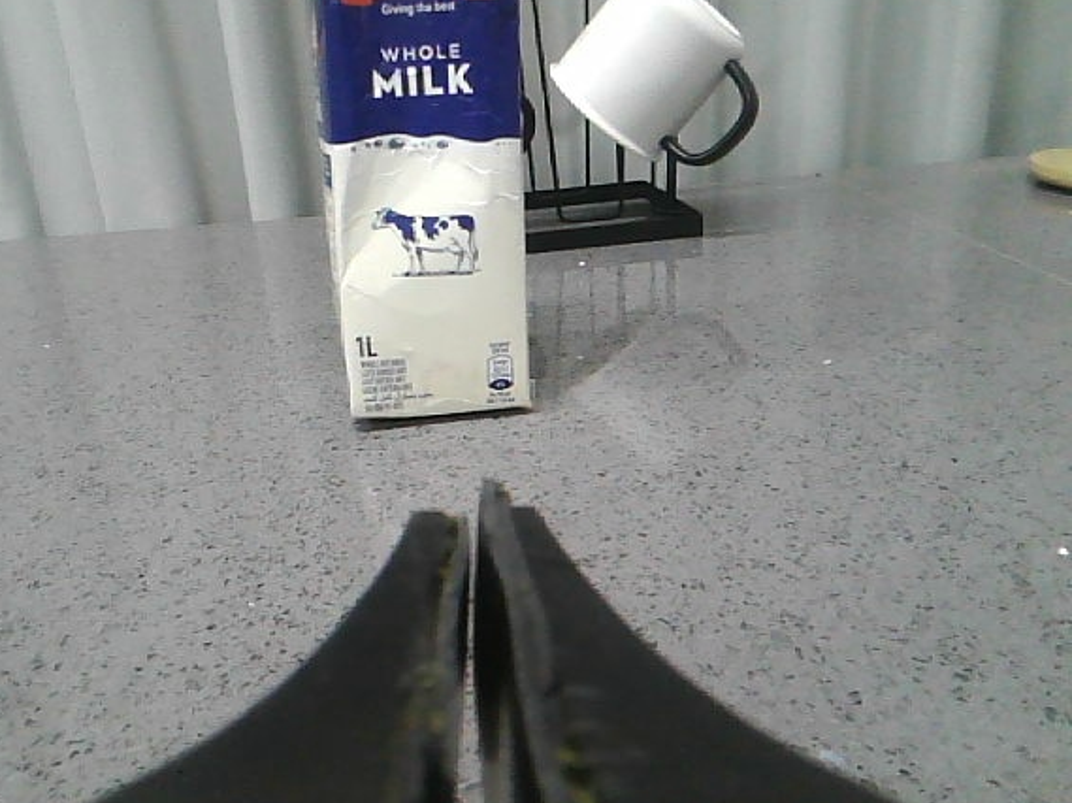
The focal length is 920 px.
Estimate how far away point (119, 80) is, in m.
0.709
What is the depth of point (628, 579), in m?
0.266
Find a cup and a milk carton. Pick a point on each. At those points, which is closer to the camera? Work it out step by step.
Cup: pixel (654, 49), depth: about 53.7 cm
Milk carton: pixel (417, 31), depth: about 32.1 cm
Depths: 32.1 < 53.7
Answer: milk carton
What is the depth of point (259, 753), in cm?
6.4
